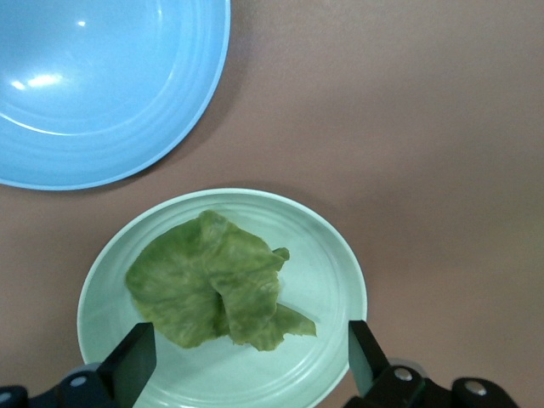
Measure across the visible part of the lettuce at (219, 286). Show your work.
Actual size: about 10.4 cm
Edge pixels: (142, 315), (282, 264)
Size in pixels = sqrt((282 - 142)^2 + (315 - 264)^2) = 149 px
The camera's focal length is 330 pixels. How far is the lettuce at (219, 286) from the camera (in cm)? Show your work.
Distance from the camera = focal length * actual size / size in pixels = 330 * 10.4 / 149 = 23.0 cm
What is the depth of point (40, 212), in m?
0.21
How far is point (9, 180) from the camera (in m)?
0.18
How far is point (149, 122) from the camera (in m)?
0.20
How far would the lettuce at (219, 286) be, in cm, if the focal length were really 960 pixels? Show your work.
Distance from the camera = focal length * actual size / size in pixels = 960 * 10.4 / 149 = 67.0 cm
